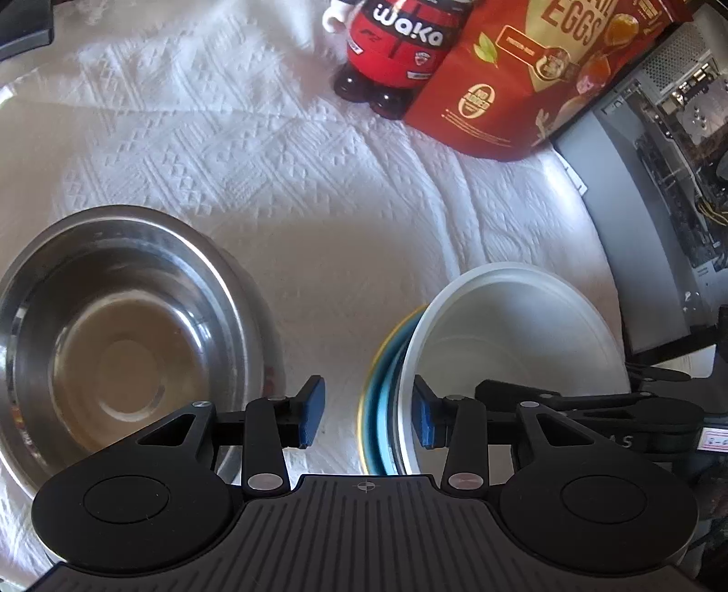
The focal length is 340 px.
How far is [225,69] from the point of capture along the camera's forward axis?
25.5 centimetres

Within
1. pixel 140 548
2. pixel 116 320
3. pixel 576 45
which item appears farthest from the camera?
pixel 576 45

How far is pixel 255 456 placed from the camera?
0.068 metres

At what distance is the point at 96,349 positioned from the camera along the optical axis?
16.6cm

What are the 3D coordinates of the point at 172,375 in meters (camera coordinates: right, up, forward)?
(-0.120, -0.046, 0.183)

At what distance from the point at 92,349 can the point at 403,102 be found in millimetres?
367

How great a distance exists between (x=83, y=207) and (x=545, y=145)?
56.0 centimetres

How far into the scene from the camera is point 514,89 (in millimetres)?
262

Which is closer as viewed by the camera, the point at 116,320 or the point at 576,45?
the point at 116,320

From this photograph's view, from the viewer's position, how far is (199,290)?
0.572ft

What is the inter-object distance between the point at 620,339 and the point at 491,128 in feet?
0.937

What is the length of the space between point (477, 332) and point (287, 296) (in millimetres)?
130

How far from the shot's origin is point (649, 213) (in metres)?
0.293

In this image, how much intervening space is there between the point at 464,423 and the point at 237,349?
4.63 inches

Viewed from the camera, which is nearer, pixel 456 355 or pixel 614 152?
pixel 456 355

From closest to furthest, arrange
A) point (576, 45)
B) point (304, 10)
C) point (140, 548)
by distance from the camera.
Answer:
point (140, 548)
point (576, 45)
point (304, 10)

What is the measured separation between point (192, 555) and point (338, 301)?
21.5 centimetres

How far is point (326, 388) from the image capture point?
0.736 ft

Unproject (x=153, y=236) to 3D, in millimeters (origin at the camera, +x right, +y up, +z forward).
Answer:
(-117, 35, 159)

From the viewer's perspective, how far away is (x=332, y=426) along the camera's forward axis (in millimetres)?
216

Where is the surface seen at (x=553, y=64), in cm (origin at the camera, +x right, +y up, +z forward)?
(17.7, 22.1, 22.5)

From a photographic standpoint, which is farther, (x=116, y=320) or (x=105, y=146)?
(x=105, y=146)

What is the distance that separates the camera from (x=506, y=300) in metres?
0.167
